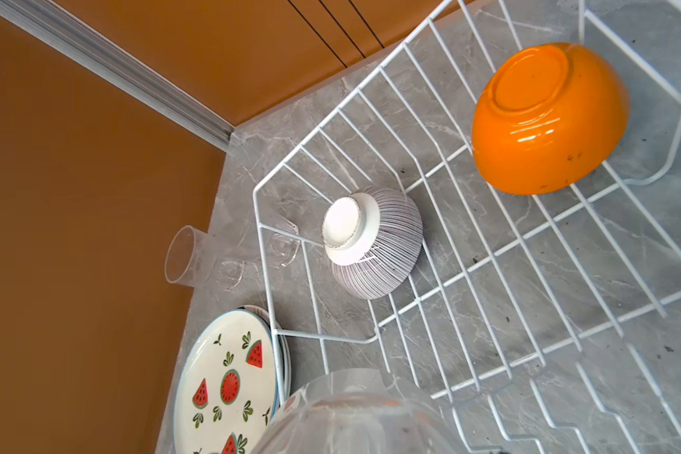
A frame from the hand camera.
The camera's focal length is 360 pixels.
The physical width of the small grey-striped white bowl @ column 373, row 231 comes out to 9 cm.
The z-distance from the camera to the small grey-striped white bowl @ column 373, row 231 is 33 cm.
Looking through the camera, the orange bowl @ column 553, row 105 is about 25 cm away.
